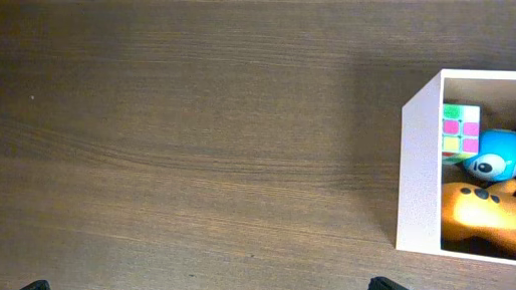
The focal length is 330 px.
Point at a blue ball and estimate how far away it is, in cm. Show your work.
Location: (501, 160)
Edge pixels: (485, 180), (515, 133)
Span in pixels = sqrt((515 - 485)**2 + (180 - 133)**2) = 56 px
Physical span ~ 5.7 cm
Depth = focal length * physical span / span in pixels = 330 * 5.7 / 56 = 33.6 cm
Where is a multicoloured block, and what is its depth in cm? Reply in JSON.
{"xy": [461, 115], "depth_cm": 36.0}
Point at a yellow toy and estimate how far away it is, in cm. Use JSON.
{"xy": [488, 215], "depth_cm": 33.0}
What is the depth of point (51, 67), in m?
0.534
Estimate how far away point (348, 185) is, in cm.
42.6
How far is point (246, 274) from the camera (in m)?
0.427
